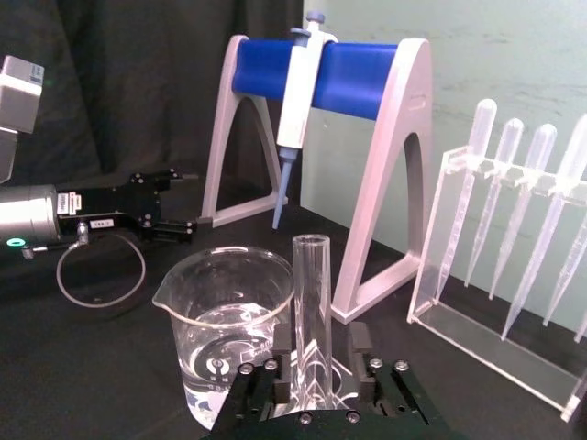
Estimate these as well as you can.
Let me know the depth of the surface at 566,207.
60.9 cm
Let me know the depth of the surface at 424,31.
68.2 cm
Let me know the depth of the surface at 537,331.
38.8 cm
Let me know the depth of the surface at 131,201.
38.1 cm
